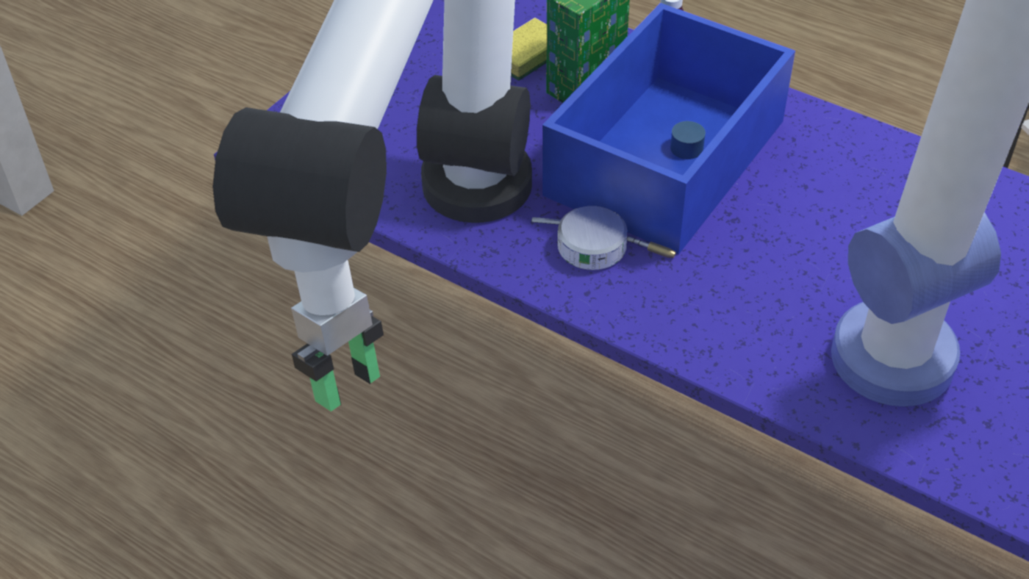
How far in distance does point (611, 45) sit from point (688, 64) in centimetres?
11.3

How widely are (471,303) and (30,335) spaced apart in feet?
2.729

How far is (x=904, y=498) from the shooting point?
1.430 m

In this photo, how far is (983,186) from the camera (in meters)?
1.269

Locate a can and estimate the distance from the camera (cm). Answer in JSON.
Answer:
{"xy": [592, 237], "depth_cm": 162.3}

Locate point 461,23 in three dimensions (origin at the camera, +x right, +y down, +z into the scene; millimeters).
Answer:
(-62, -312, 1555)

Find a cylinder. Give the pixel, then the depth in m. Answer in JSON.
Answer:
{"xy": [687, 139], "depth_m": 1.748}

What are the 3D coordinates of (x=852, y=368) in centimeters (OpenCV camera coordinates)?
(37.7, 8.8, 148.2)

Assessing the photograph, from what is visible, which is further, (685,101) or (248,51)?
(248,51)

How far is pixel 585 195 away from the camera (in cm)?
167.8

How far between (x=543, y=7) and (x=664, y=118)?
0.310 metres

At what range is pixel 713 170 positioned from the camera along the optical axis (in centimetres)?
163.2

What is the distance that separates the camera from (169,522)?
2217 mm

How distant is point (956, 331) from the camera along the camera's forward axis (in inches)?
61.35

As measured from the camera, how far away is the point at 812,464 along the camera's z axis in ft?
7.471

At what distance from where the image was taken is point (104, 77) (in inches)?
119.16

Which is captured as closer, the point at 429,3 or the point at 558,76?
the point at 429,3

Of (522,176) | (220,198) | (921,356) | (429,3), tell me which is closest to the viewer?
(220,198)

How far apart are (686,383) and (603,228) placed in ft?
0.763
